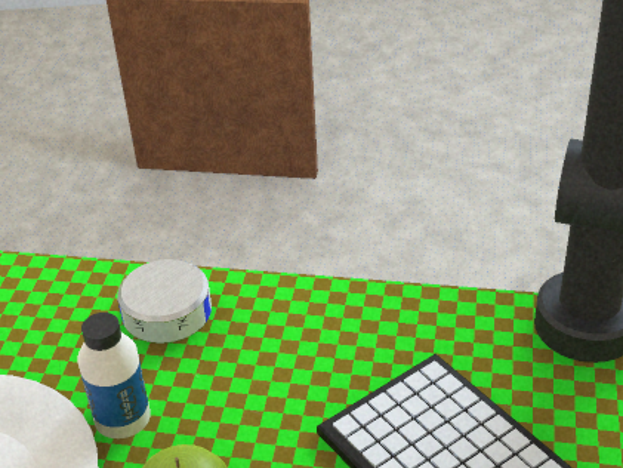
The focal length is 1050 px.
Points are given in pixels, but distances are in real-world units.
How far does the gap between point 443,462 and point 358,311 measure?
0.650 ft

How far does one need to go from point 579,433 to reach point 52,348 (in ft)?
1.542

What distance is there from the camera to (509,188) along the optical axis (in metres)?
2.577

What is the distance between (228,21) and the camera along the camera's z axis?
2.386m

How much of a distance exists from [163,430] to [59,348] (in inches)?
5.74

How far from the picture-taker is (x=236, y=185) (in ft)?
8.651

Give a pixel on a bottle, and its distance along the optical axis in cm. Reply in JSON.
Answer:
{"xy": [113, 378], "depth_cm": 83.1}

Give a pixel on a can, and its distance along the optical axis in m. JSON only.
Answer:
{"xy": [164, 301], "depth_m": 0.953}

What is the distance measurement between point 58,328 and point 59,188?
5.706ft

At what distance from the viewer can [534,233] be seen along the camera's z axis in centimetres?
244.7

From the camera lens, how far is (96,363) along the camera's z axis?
826 mm

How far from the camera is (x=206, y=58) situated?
2459 millimetres

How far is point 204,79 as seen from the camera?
249.7 centimetres

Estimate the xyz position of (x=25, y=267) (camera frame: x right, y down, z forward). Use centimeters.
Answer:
(-28.9, 3.4, 105.1)

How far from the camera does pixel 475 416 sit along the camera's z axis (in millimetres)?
860

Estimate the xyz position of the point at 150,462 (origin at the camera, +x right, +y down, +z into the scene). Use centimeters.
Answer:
(-12.0, 17.0, 77.6)
